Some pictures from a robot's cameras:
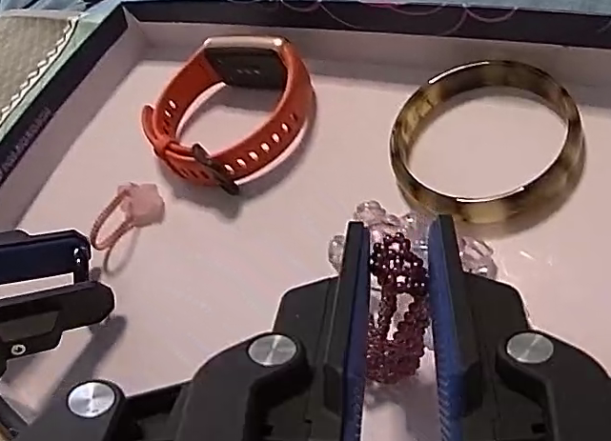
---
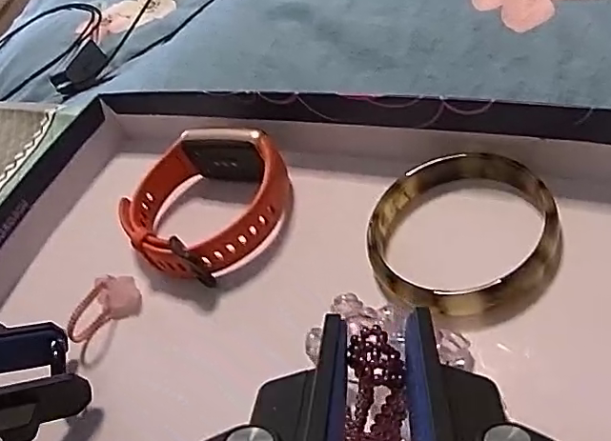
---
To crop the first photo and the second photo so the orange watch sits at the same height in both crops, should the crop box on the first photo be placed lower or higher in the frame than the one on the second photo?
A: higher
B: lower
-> A
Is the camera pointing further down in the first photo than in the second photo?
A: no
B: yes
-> B
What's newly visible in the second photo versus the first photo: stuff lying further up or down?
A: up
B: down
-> A
